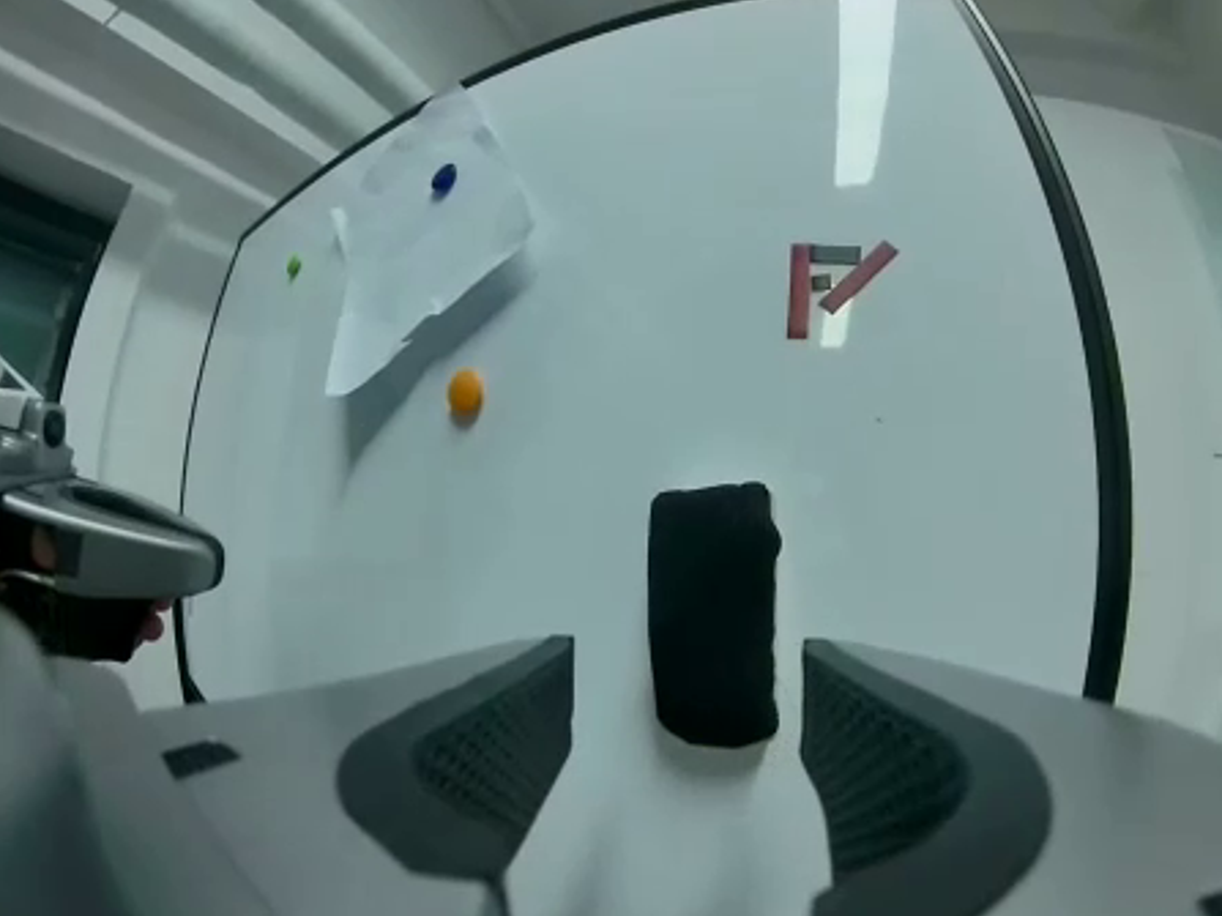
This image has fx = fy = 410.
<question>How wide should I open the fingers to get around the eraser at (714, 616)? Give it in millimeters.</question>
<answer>~54 millimeters.</answer>
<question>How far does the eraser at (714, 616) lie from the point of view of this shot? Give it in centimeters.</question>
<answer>~16.1 centimeters.</answer>
